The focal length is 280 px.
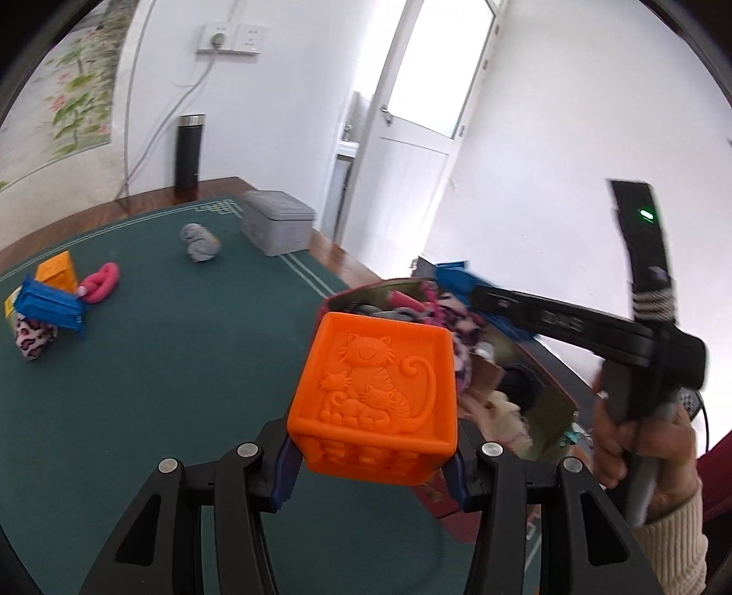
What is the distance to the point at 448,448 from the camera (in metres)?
0.073

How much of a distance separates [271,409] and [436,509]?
15.4cm

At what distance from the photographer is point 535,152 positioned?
3.388 ft

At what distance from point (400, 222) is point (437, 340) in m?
1.304

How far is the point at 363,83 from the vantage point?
2.259ft

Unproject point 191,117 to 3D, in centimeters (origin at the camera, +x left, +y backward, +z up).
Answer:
(40.2, -41.0, 46.1)

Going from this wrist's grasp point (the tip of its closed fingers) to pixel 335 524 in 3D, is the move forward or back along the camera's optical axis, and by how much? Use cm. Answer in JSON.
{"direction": "forward", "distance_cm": 2.9}

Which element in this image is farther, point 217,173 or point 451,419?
point 217,173

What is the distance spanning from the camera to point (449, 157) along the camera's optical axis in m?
1.273

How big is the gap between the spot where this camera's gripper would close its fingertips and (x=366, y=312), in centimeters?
12.5

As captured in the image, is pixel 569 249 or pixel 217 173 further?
pixel 569 249

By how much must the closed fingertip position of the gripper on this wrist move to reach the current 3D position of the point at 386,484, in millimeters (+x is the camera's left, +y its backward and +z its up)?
(-13, -61, -91)

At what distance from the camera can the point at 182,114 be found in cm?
42.2

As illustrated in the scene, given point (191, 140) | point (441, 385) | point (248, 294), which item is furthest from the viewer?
point (191, 140)

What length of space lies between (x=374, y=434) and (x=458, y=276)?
0.542 feet

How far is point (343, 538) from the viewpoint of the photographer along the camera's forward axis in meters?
0.152

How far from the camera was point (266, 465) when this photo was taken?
0.069m

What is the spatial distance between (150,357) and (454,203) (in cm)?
158.6

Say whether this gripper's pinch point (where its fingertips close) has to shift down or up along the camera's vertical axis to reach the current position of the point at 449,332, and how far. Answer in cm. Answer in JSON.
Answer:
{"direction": "up", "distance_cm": 3.1}

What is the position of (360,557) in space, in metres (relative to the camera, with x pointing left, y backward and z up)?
(0.006, -0.143, -0.161)

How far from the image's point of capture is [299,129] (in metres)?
0.684

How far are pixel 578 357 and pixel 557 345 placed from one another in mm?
154

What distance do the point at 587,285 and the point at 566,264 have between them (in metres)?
0.159

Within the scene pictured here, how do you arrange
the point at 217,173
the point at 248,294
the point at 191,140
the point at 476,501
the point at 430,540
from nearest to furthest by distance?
the point at 476,501, the point at 430,540, the point at 248,294, the point at 191,140, the point at 217,173

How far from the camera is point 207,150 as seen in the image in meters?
0.541

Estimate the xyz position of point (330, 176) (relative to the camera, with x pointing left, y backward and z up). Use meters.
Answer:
(0.141, -0.893, 0.513)
